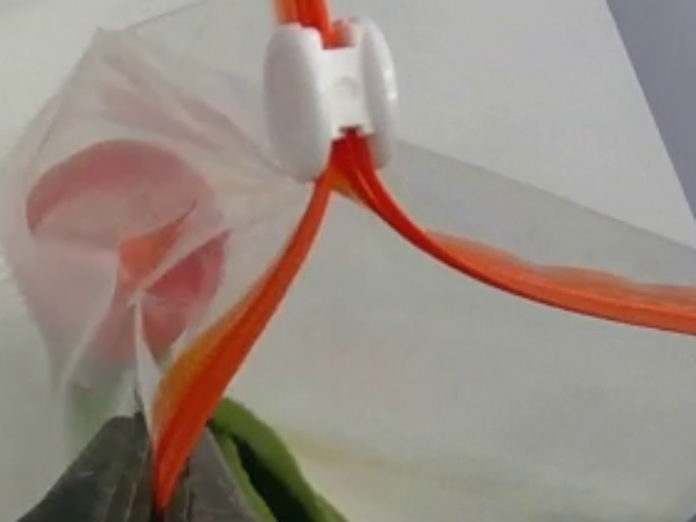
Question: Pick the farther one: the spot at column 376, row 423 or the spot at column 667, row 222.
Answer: The spot at column 667, row 222.

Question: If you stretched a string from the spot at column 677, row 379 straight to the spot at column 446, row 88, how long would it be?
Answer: 256 millimeters.

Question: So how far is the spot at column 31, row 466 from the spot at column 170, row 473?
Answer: 302 millimeters.

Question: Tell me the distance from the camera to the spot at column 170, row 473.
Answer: 119 millimeters.

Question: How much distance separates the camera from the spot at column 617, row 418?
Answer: 676 millimeters.

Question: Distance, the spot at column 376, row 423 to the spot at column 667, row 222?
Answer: 327 millimeters.

